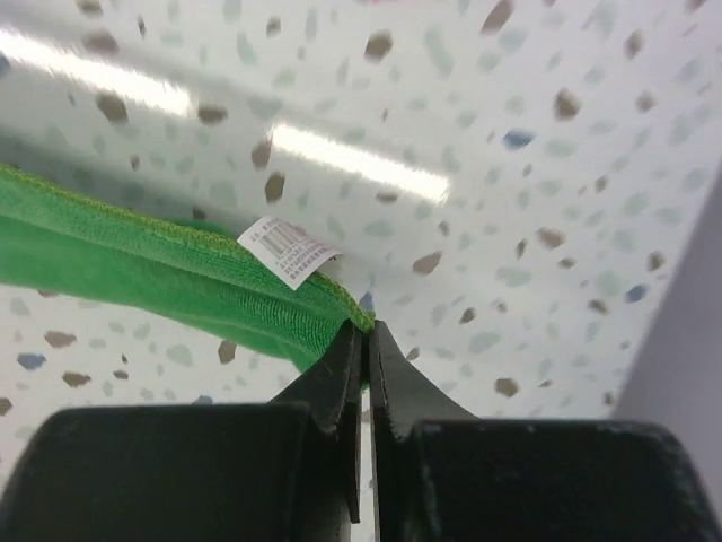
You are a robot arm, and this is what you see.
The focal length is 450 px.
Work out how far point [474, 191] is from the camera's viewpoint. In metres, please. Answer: Roughly 0.305 m.
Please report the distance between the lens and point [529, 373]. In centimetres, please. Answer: Roughly 33.3 cm.
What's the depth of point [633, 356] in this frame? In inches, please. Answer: Roughly 13.2 in.
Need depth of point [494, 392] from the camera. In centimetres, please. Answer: Roughly 33.4 cm.
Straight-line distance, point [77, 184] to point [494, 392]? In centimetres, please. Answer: Roughly 32.5 cm.
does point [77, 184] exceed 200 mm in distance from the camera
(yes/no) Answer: Yes.
